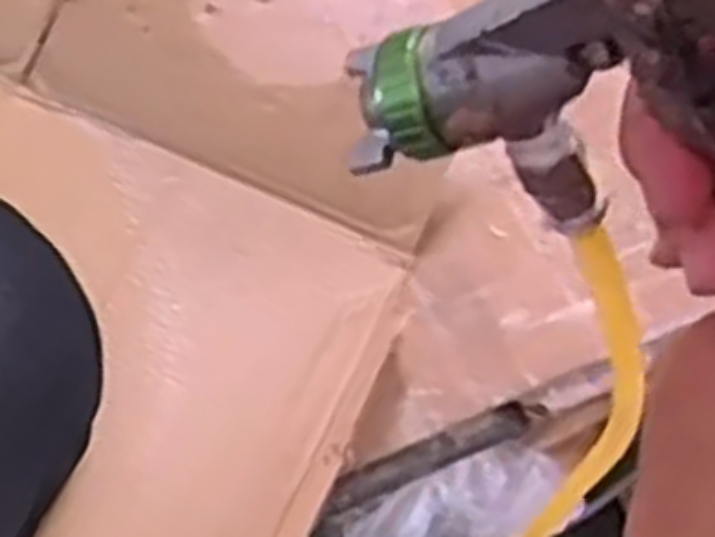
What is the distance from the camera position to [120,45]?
28.20 inches

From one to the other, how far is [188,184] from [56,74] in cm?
10.7

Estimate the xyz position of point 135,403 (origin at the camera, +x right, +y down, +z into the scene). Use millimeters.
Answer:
(-114, 70, 644)

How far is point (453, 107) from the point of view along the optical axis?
286 millimetres

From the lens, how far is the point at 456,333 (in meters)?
0.682

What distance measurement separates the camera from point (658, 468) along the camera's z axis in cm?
32.0

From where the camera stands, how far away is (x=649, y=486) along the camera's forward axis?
321 millimetres

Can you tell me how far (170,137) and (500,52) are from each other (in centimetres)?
45.1

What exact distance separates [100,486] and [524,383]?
0.226 metres

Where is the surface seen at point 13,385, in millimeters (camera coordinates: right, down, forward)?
(-164, 56, 589)

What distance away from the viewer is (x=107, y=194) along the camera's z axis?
68.7cm

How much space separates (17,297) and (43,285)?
0.017 m

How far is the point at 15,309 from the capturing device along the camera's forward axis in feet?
1.980

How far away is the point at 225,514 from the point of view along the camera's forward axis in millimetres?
625

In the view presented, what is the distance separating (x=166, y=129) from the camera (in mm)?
708

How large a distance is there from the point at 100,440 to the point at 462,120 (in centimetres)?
39.2

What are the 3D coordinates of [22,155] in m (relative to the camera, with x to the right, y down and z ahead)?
(-0.184, -0.063, 0.684)
